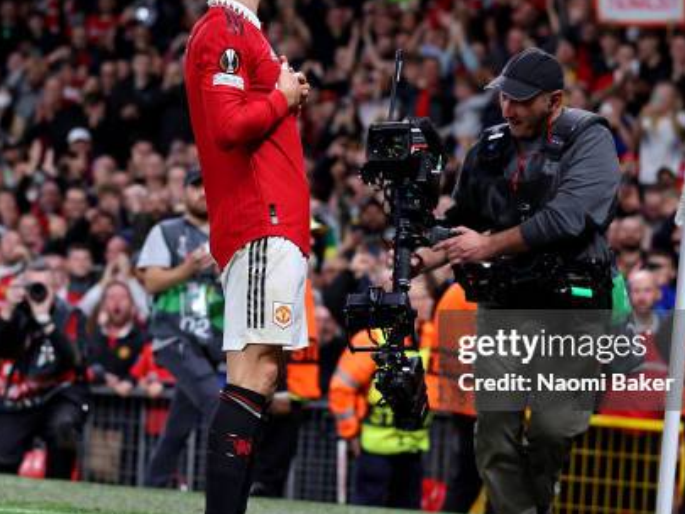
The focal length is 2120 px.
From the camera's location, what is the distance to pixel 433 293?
15.3m

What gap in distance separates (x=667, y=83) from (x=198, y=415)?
6.12m

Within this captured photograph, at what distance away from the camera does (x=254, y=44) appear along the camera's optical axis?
25.6 feet

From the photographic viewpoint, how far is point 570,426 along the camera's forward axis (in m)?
8.82

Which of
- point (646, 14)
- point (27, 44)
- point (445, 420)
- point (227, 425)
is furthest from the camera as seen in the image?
point (27, 44)

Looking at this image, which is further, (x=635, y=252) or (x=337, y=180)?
(x=337, y=180)

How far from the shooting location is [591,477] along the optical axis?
45.7 ft

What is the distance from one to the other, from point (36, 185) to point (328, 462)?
7.68 meters

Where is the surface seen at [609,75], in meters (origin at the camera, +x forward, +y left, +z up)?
(19.07, -2.40, 1.64)

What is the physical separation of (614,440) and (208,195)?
6577 mm

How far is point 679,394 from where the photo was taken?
8783 mm

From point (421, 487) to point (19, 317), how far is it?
10.3ft

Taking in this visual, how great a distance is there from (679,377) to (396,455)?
589 cm

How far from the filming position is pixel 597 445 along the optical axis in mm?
13911

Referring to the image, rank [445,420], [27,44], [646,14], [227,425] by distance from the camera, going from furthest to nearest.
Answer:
[27,44] > [646,14] > [445,420] > [227,425]

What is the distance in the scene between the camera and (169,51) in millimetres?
23365

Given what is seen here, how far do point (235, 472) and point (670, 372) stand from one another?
2.10m

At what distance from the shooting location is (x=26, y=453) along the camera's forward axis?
15785 mm

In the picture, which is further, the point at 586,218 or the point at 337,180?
the point at 337,180

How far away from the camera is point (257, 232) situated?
25.3 ft

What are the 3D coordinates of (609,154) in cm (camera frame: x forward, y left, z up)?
(877, -111, 42)

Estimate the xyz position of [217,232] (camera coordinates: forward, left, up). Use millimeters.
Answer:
(7844, 463, 91)

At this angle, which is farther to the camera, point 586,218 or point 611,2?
point 611,2
